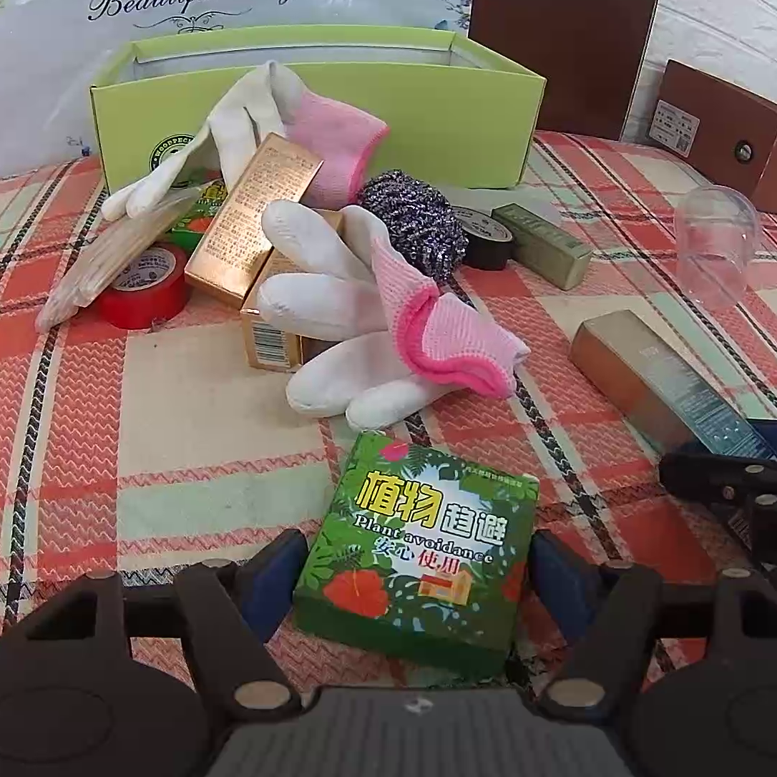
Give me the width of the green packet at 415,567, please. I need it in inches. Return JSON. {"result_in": 2.2}
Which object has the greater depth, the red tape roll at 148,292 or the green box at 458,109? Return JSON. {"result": "green box"}
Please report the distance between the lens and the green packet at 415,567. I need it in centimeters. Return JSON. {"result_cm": 13.6}
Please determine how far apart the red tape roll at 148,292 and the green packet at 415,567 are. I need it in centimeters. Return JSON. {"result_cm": 16.9}
